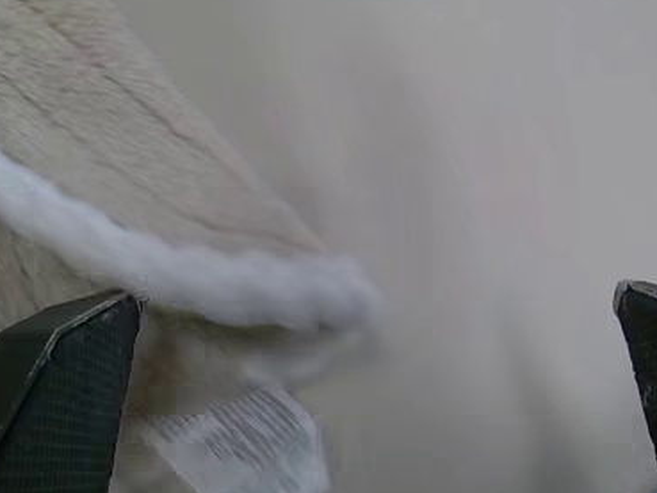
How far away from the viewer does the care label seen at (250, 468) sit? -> 12.4 cm
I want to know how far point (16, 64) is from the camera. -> 10.0 cm
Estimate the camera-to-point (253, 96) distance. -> 14.8 cm
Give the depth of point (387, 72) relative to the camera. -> 17.5 cm
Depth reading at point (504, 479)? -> 15.7 cm
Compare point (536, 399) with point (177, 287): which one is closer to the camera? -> point (177, 287)
